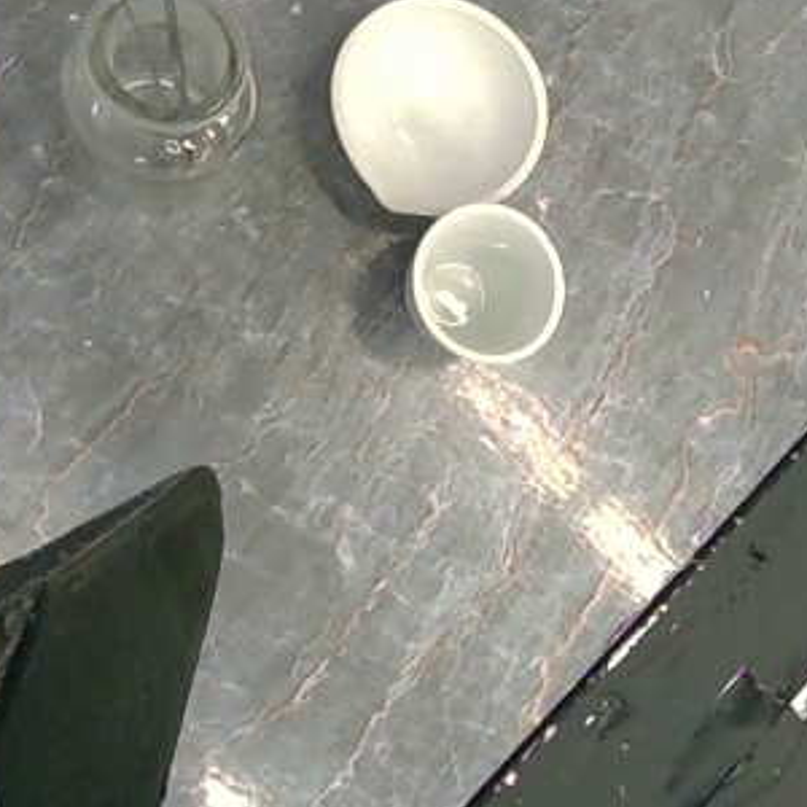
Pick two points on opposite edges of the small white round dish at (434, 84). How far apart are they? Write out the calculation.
Physical size ≈ 6.5 cm
Opposite edges: (336, 128), (542, 76)
Size in pixels = sqrt((542 - 336)^2 + (128 - 76)^2) = 212 px
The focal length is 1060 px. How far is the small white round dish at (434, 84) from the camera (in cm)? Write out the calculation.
Depth = focal length * physical size / size in pixels = 1060 * 6.5 / 212 = 32.5 cm
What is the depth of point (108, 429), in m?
0.295
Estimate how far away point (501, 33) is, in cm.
31.5
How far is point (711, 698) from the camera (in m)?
0.358
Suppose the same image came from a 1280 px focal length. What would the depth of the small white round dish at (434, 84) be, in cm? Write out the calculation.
Depth = focal length * physical size / size in pixels = 1280 * 6.5 / 212 = 39.2 cm
